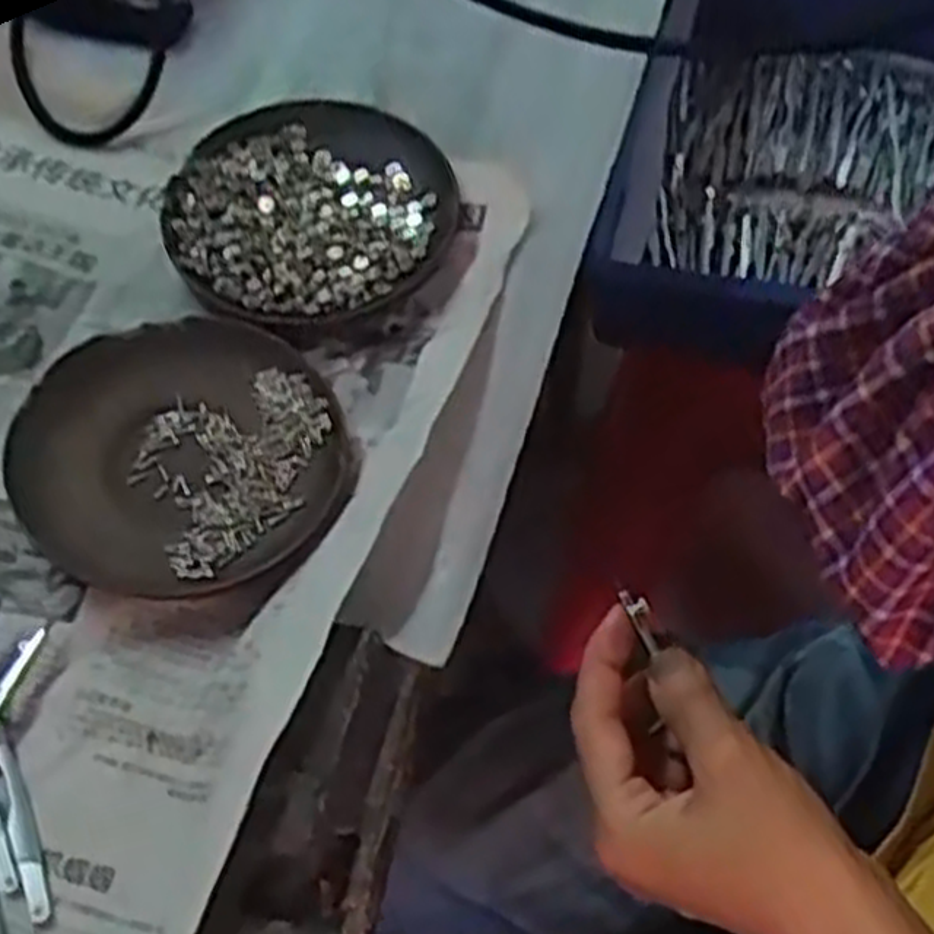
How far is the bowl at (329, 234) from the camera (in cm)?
45.9
